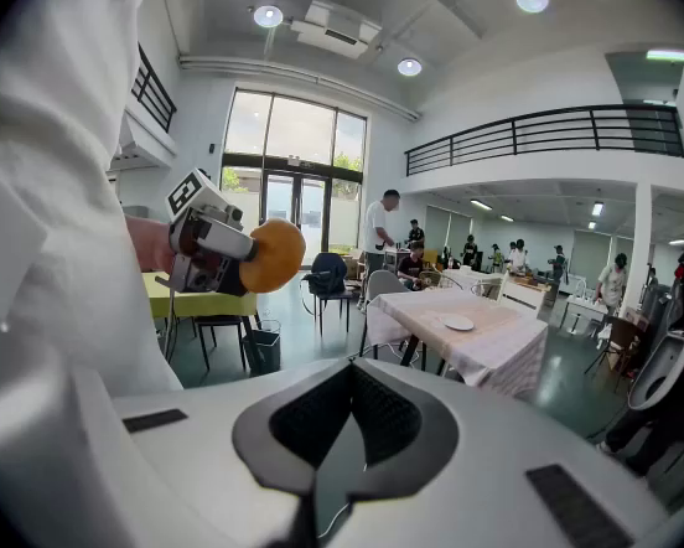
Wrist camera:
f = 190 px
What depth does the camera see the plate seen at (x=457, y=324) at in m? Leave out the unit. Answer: 0.70
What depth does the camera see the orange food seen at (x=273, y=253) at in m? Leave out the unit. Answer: 0.19
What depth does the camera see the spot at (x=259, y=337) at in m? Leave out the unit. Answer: 1.44
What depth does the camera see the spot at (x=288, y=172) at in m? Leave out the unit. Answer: 4.02
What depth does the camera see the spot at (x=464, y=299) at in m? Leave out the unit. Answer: 1.04
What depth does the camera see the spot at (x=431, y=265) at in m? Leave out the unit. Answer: 5.43
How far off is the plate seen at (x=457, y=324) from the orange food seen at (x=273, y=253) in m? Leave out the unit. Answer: 0.80
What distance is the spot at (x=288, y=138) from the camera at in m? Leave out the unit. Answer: 3.80
